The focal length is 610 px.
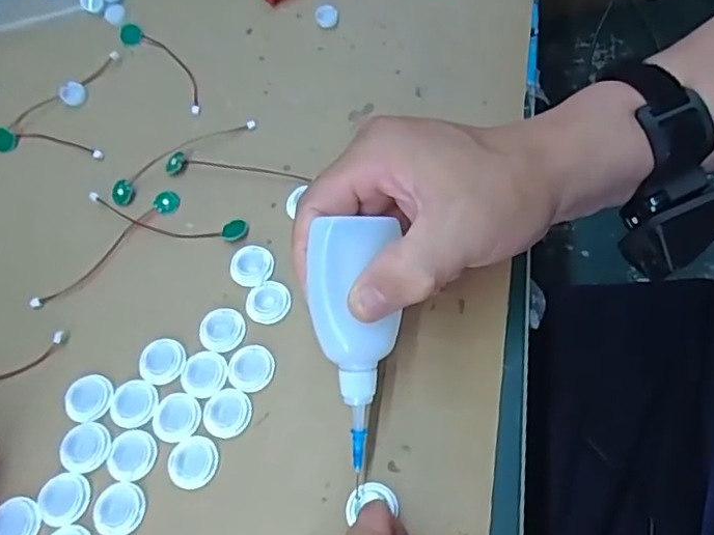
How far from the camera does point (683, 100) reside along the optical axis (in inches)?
10.82

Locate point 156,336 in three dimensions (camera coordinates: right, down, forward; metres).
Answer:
(-0.103, 0.035, 0.326)

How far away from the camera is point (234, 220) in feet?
1.134

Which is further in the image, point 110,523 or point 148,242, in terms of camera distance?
point 148,242

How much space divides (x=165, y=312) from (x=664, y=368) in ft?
1.072

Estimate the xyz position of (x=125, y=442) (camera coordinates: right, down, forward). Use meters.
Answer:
(-0.110, 0.083, 0.305)

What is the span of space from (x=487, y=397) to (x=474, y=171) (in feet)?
0.366

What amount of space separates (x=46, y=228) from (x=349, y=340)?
0.204 metres

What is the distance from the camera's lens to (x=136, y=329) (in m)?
0.329

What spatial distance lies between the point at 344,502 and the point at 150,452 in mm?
95

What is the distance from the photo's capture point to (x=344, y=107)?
371mm

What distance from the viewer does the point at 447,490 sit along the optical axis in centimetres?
28.1

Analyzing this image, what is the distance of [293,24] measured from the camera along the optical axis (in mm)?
397

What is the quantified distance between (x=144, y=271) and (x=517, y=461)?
0.715 feet

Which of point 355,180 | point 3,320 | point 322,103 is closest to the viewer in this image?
point 355,180

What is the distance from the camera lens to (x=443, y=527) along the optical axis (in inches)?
10.83

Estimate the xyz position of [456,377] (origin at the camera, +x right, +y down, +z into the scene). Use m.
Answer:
(0.049, 0.054, 0.296)

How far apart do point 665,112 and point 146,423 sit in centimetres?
28.9

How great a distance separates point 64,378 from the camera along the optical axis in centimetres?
32.5

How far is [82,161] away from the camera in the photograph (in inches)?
14.74

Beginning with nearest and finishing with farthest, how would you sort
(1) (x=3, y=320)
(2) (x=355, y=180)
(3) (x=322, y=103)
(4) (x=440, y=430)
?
(2) (x=355, y=180), (4) (x=440, y=430), (1) (x=3, y=320), (3) (x=322, y=103)

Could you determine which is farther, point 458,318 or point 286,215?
point 286,215

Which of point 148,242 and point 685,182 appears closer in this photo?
point 685,182
